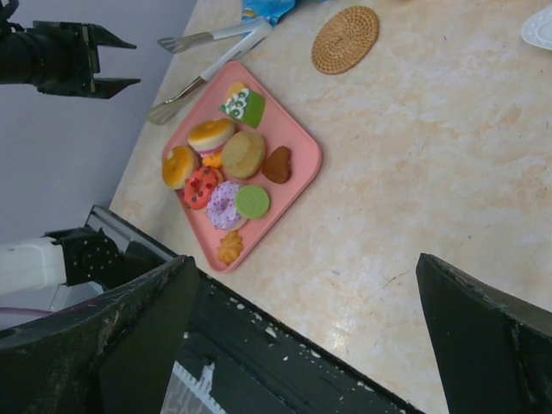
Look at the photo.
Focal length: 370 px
What lateral direction should the gripper take to approach the green cookie located at 250,198?
Options: right | left
-> left
If someone slid the tray located at 281,131 over to the green cookie located at 250,198, would it travel up or down in the frame?
Options: down | up
-> down
Would the gripper's fingertips pass the brown heart cookie located at 276,166 on a forward move of 10 cm?
Options: Yes | No
-> No
Quick check: is the end effector to the left of the purple donut?
Options: No | Yes
-> No
